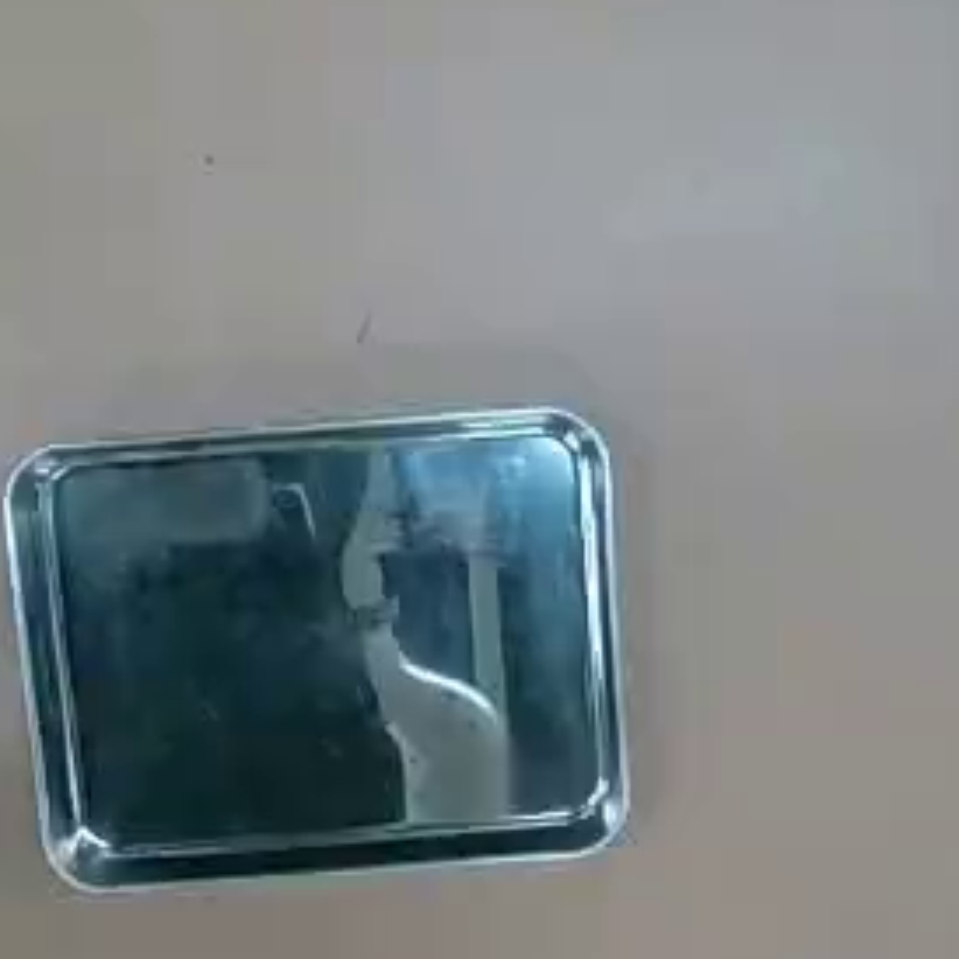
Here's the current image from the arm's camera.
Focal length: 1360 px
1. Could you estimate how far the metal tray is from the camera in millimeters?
613 mm.
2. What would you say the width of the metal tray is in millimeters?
270 mm.
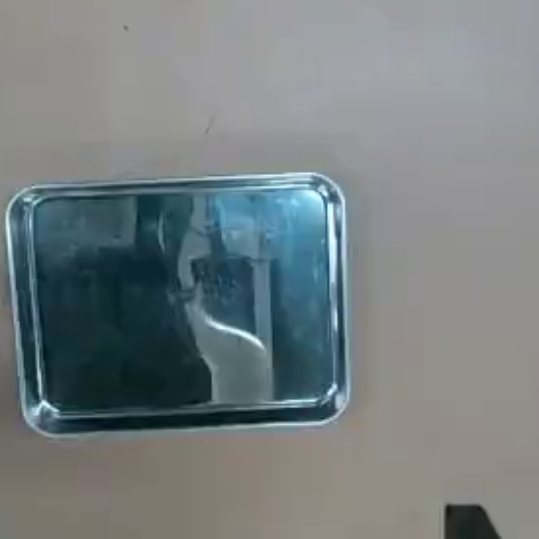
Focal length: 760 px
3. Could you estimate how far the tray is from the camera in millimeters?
614 mm.
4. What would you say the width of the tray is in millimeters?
271 mm.
